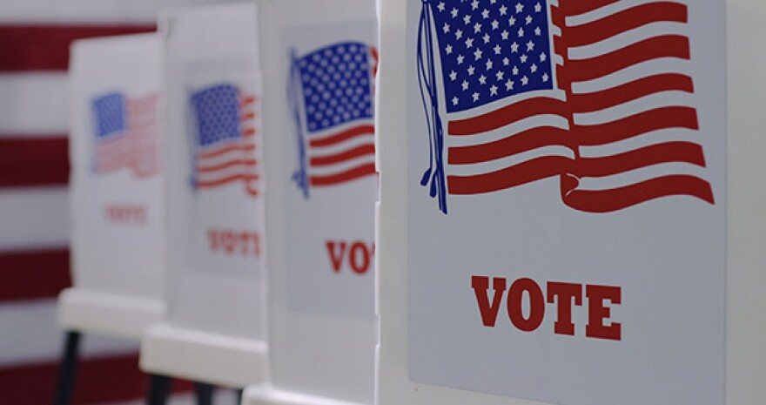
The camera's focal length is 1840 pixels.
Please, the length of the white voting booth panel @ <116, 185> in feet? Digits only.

1.8

